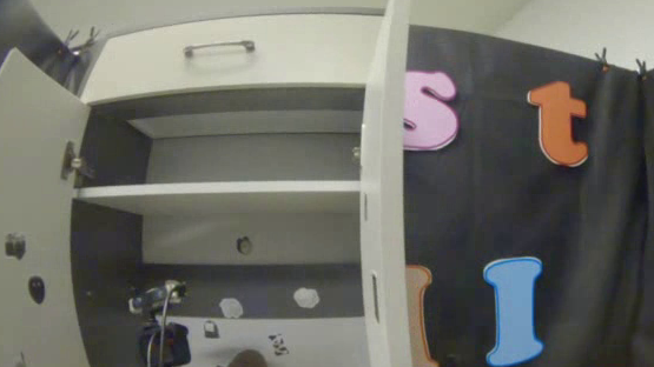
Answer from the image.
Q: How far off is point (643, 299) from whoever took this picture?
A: 670 mm
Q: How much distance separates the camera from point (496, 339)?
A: 731 mm
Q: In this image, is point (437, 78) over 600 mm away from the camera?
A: yes
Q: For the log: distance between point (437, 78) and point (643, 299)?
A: 870 mm
